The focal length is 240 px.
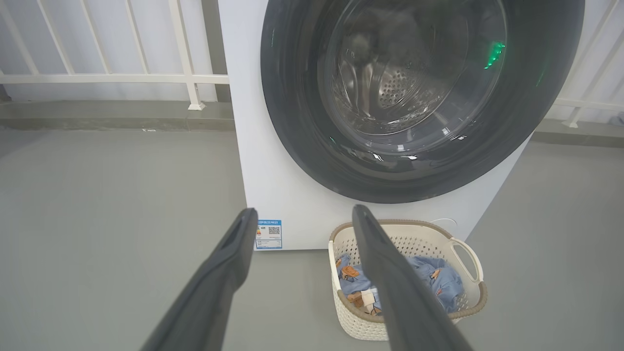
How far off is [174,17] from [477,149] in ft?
3.87

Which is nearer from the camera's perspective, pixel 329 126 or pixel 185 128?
pixel 329 126

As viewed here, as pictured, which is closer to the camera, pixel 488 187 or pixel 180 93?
pixel 488 187

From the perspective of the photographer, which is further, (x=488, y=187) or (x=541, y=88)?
(x=488, y=187)

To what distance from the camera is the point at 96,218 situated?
0.68 metres

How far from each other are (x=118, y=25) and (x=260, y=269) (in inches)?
48.34

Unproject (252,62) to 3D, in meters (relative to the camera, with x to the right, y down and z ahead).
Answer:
(-0.091, -0.167, 0.362)

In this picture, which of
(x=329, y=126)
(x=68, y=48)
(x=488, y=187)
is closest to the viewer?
(x=329, y=126)

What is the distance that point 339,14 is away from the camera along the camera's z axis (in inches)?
13.20

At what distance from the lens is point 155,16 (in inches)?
39.70

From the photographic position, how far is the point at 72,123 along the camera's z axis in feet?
3.62

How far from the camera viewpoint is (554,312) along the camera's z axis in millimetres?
527

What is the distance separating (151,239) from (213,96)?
0.84 meters

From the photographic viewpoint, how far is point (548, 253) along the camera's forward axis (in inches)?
26.49

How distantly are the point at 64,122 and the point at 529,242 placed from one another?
1.94 metres

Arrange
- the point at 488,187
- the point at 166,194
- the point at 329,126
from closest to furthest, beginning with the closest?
the point at 329,126 → the point at 488,187 → the point at 166,194

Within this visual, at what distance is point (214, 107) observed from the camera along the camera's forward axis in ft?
4.07

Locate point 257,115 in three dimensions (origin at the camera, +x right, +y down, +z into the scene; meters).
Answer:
(-0.093, -0.095, 0.406)

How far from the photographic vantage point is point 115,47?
106.1 centimetres

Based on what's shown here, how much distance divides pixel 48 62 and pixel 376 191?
1.61m

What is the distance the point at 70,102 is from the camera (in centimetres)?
124.3

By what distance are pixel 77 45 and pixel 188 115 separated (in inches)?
22.88

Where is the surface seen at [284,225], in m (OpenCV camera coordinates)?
(-0.062, 0.124, 0.557)
